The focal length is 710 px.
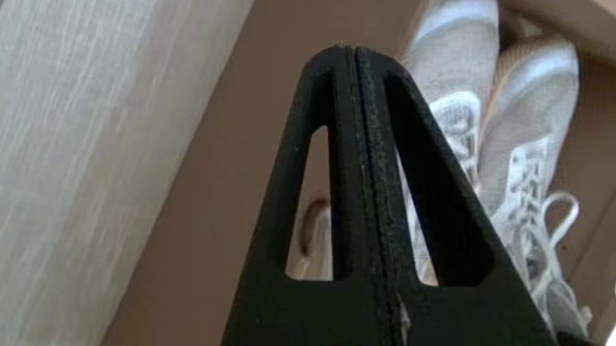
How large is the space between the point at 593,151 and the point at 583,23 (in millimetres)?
147

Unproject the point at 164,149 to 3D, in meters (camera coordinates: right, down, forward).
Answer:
(-0.078, -0.013, 0.379)

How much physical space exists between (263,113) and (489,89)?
5.64 inches

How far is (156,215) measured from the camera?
39.6 cm

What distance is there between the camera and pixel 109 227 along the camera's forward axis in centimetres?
38.3

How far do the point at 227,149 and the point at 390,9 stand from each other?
0.376 feet

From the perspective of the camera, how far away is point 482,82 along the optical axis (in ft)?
1.294

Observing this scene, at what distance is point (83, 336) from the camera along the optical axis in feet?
1.340

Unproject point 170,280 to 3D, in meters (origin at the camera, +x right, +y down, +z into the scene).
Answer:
(-0.073, 0.056, 0.377)

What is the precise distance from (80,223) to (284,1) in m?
0.157

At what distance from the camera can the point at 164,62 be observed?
0.353 m

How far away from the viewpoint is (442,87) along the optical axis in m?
0.364

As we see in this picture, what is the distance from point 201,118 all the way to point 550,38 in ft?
0.742

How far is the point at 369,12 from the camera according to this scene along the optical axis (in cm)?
30.4

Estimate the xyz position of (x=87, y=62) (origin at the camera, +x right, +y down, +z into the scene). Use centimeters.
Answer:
(-10.5, -5.3, 33.0)

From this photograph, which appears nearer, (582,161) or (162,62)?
(162,62)

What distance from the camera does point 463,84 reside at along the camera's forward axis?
380mm

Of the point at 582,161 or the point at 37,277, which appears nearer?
the point at 37,277

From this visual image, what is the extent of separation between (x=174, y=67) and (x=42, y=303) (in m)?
0.146

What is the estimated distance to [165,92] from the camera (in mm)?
361
